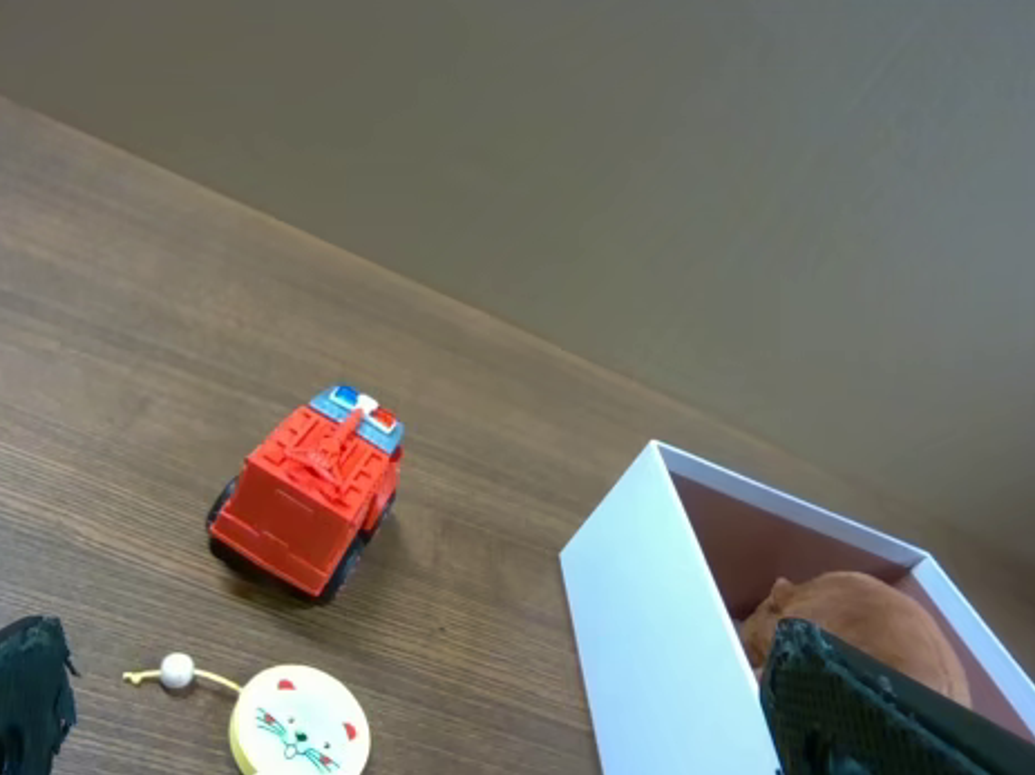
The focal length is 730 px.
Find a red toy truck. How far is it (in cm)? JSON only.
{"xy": [300, 508], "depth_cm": 27.0}
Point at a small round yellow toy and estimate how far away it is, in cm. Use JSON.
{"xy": [300, 740], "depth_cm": 25.1}
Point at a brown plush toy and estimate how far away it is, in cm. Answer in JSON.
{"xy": [848, 604], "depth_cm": 34.8}
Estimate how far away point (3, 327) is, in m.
0.361
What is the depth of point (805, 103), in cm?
52.9
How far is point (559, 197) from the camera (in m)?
0.578
